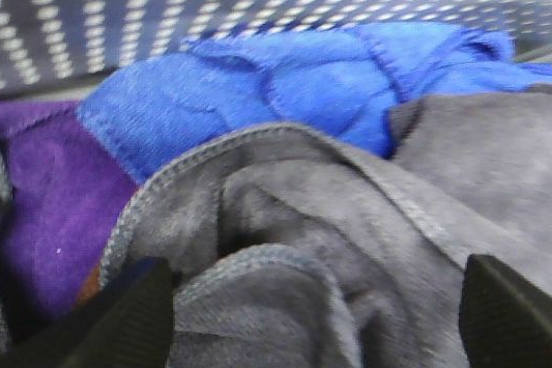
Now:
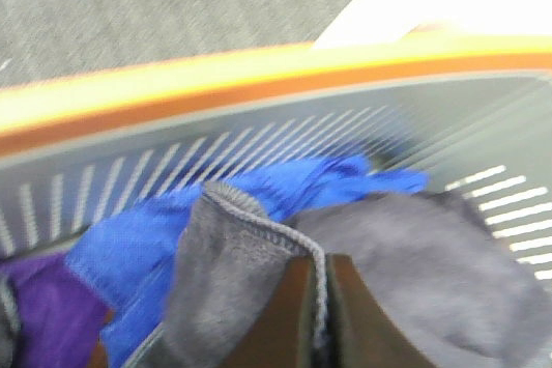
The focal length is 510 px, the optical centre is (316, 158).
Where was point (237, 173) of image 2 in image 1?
[334, 27]
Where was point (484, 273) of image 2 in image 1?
out of view
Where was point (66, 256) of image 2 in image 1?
[79, 107]
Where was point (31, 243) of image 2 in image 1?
[28, 82]
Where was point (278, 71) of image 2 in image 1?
out of view
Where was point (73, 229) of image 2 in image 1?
[91, 71]
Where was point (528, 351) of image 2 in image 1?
out of view
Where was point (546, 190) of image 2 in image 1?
out of view
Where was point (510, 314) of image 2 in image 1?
out of view
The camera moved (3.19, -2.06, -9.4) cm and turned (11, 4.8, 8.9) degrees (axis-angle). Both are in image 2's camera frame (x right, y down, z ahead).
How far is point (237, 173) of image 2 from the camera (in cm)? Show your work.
Same point in image 1: (334, 27)
Lens distortion: small
Without the rotation = (334, 27) rotated by (-11, -4.8, -8.9) degrees = (279, 129)
Shift in y = 129 − 173 = -44 px
Pixels from centre = 129 − 158 = -29 px
Depth = (focal length × move down − pixels from centre × move ahead) ÷ shift = (510 × (-2.06) − (-29) × (-9.4)) ÷ (-44) = (-1050.6 − 272.6) ÷ (-44) = -1323.2 ÷ (-44) = 30.1 cm
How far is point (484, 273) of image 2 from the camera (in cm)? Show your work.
Same point in image 1: out of view, so can't triangulate
Depth ≈ 27.4 cm
